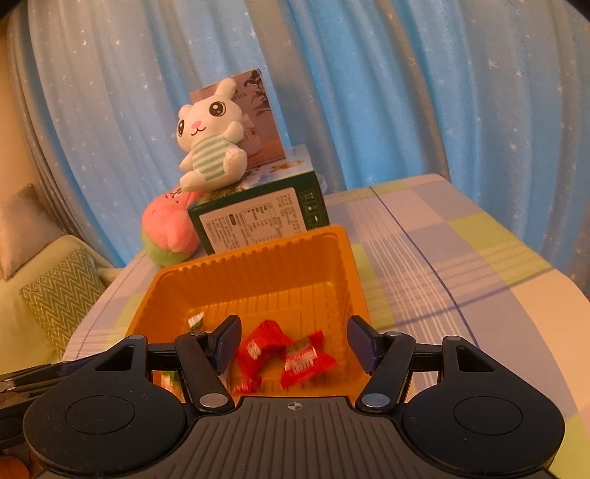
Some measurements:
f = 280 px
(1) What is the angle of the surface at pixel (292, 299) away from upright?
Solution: 86°
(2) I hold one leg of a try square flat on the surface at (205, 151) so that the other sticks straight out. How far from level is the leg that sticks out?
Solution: 26°
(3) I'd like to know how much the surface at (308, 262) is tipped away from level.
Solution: 80°
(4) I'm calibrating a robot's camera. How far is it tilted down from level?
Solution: 28°
